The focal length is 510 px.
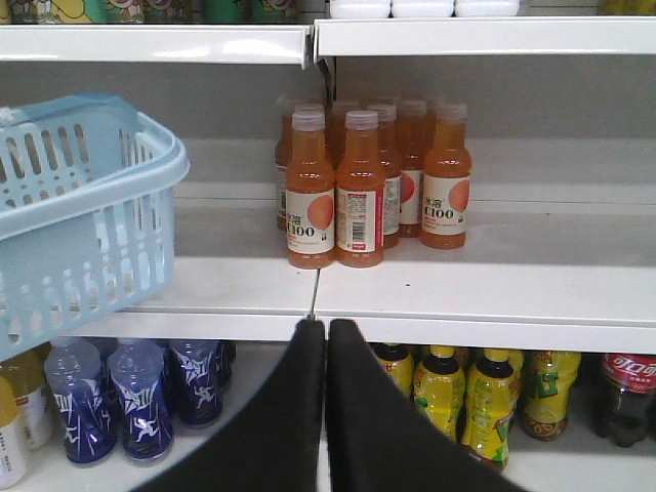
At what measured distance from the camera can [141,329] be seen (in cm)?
57.2

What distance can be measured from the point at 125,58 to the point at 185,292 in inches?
10.84

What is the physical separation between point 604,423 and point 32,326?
0.770 m

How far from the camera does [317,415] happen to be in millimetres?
79

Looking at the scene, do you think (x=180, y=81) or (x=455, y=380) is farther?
(x=180, y=81)

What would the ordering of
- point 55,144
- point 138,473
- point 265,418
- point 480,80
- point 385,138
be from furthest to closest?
point 480,80 → point 138,473 → point 385,138 → point 55,144 → point 265,418

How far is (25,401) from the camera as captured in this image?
713 mm

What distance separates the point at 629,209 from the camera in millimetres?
834

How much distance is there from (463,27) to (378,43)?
73mm

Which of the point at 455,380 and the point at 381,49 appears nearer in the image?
the point at 381,49

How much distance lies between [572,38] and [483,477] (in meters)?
0.459

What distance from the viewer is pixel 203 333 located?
574 millimetres

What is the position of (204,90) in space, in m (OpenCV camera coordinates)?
(-0.195, -0.227, 0.827)

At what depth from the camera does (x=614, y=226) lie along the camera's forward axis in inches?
31.11

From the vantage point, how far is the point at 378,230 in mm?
655

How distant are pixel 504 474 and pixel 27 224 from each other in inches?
26.65

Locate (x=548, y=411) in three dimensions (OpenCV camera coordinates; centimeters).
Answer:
(32.8, 26.6, 74.7)

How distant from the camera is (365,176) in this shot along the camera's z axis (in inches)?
24.61

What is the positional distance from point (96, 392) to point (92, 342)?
2.70 inches

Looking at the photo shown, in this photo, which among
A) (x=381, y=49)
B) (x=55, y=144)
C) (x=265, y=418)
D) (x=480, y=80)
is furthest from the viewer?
(x=480, y=80)

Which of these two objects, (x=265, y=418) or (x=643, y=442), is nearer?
(x=265, y=418)

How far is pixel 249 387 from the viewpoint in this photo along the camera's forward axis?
894mm

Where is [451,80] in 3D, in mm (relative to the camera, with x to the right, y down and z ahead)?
(199, -236, 799)
